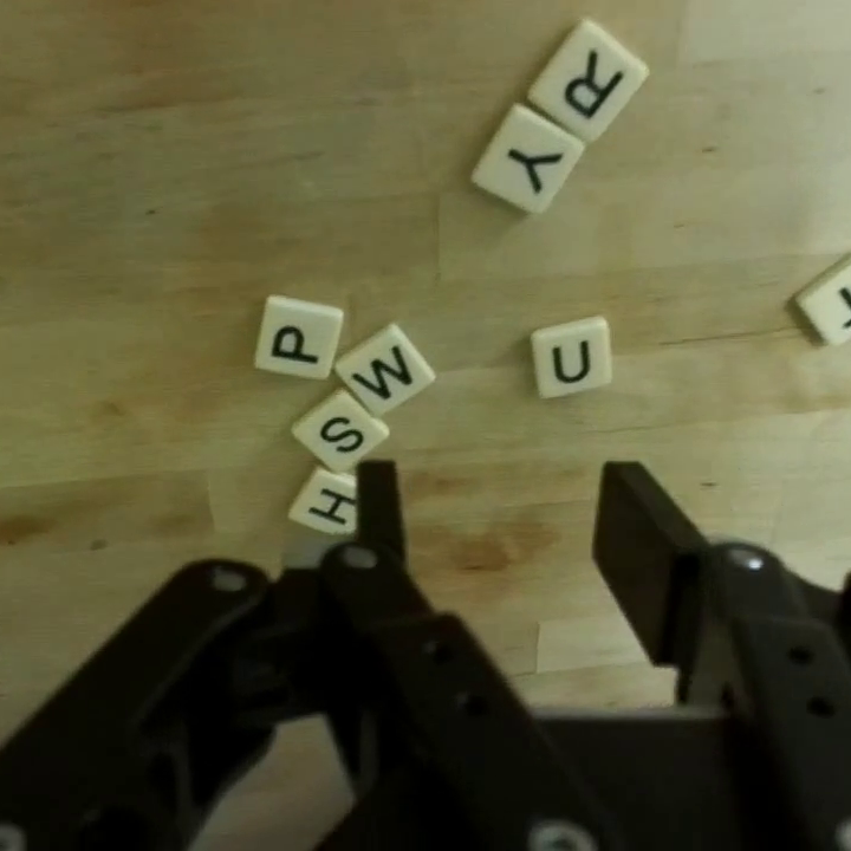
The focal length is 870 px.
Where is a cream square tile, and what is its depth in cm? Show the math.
Location: (573, 357)
Edges: (533, 365), (610, 350)
Span in the image = √((610 - 533)² + (365 - 350)²) = 78 px
Real span ≈ 1.9 cm
Depth = focal length × real span / span in the image = 870 × 1.9 / 78 = 21.2 cm
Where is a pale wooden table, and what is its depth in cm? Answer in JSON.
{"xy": [50, 177], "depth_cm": 18.7}
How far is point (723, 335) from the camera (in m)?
0.222
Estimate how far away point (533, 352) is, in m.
0.217
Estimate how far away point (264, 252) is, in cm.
20.0
